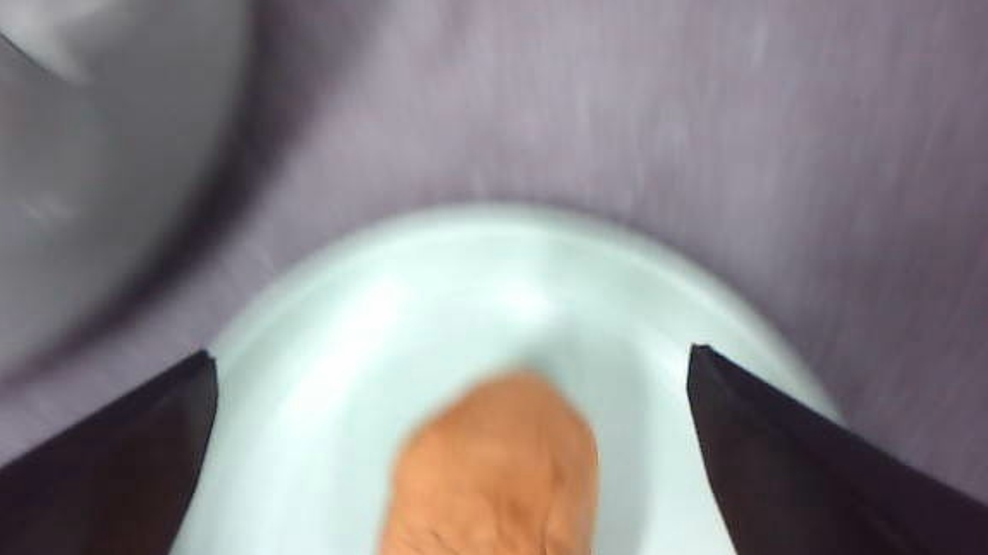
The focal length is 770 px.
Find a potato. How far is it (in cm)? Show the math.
Pixel: (490, 500)
Edges: (392, 485), (597, 485)
Span in the image = 597 - 392 = 205 px
Actual span ≈ 5.0 cm
Depth = focal length · actual span / span in the image = 770 · 5.0 / 205 = 18.8 cm
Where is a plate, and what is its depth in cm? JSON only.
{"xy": [368, 346], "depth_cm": 24.5}
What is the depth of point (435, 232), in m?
0.238
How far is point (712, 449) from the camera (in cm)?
11.5
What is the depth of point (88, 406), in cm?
26.4
